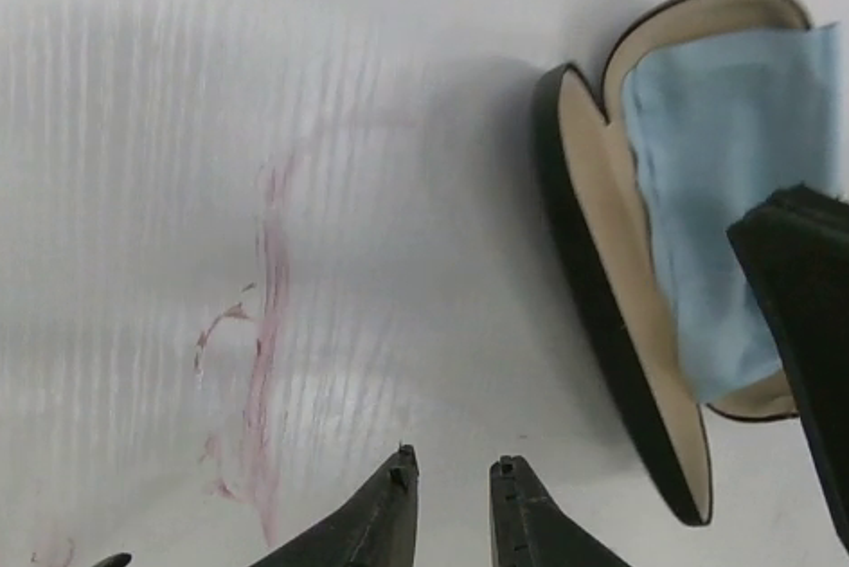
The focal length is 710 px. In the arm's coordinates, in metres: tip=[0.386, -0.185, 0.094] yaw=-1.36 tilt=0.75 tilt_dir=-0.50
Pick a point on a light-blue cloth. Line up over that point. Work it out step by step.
Light-blue cloth: pixel (729, 114)
Where the gripper would land: (339, 377)
Error right in the picture: about 0.120 m
Error up in the picture: about 0.074 m
Picture right, in the arm's axes = (cos(yaw), sin(yaw)) = (cos(-1.36), sin(-1.36)) = (0.209, -0.978)
Picture up, in the arm's axes = (-sin(yaw), cos(yaw)) = (0.978, 0.209)
Move = error right * picture right + error up * picture up = 0.120 * (0.209, -0.978) + 0.074 * (0.978, 0.209) = (0.097, -0.102) m
Target = tip + move = (0.386, -0.185) + (0.097, -0.102) = (0.483, -0.287) m
Length of the move = sqrt(0.097^2 + (-0.102)^2) = 0.141 m
Already lined up (within 0.02 m)? 0.141 >= 0.02, so no
